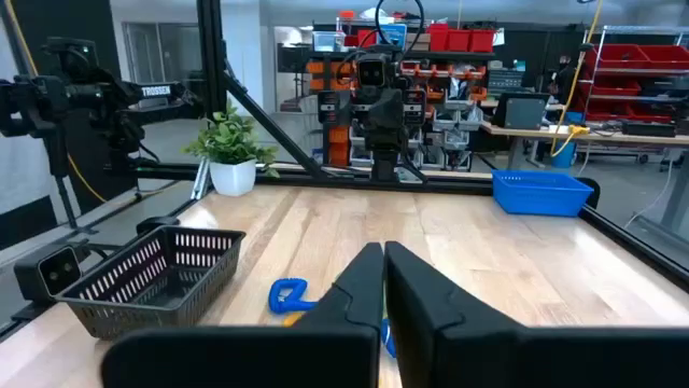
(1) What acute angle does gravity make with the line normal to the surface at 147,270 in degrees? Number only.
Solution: 76
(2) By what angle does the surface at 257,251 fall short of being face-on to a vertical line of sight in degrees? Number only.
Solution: 0
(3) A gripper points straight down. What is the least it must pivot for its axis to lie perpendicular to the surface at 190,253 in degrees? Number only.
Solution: 77
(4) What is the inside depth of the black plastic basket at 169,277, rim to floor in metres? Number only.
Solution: 0.051
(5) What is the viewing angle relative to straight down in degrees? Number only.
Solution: 70
